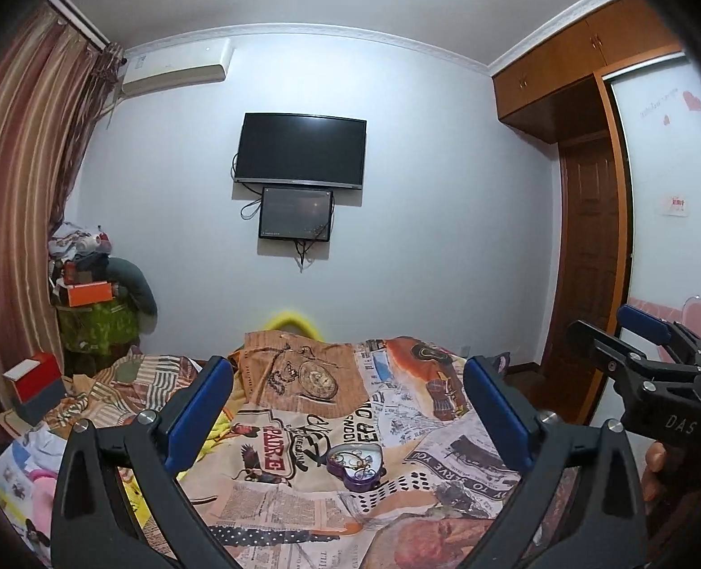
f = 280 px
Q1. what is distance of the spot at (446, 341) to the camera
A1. 71.5 inches

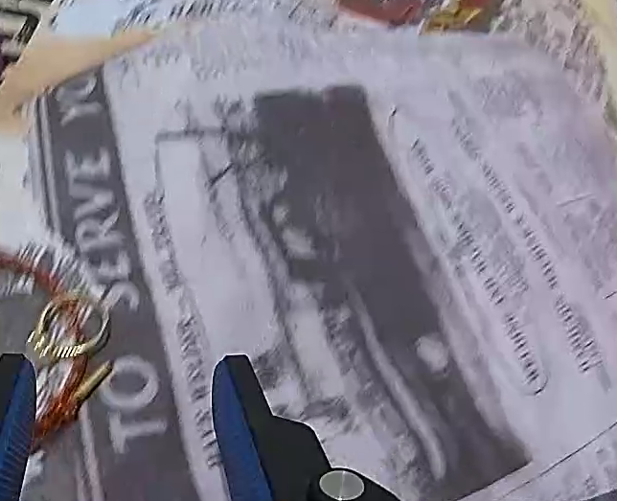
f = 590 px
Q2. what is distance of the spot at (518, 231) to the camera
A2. 9.4 inches

